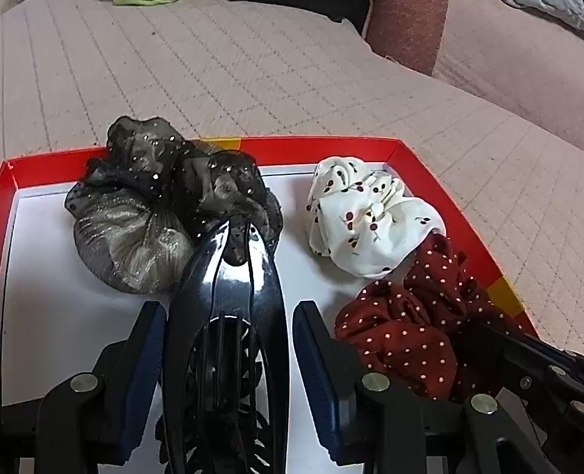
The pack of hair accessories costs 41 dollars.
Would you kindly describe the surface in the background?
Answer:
It is a beige, quilted-looking fabric surface.
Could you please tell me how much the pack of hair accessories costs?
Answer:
The pack of hair accessories costs 41 dollars.
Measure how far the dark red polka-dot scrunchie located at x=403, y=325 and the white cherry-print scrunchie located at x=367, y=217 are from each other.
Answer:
Approximately 5.3 cm.
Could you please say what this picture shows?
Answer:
A black gripper is positioned over a white tray with a red rim that holds several bunched fabric items, including a sheer dark one, a white patterned one and a dark red spotted one.
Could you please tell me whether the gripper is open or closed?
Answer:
It looks open.
